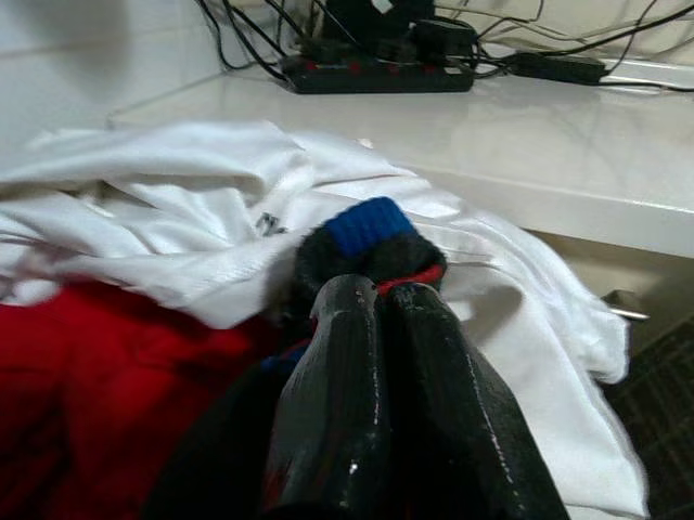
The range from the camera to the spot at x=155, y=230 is 6.8 in.
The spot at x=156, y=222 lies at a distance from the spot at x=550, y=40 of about 30.3 in.
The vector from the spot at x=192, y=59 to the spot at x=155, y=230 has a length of 14.8 in.
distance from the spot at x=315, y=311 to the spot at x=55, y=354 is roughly 5.6 in
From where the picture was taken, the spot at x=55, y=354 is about 6.9 in away.
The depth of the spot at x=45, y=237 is 6.6 in.
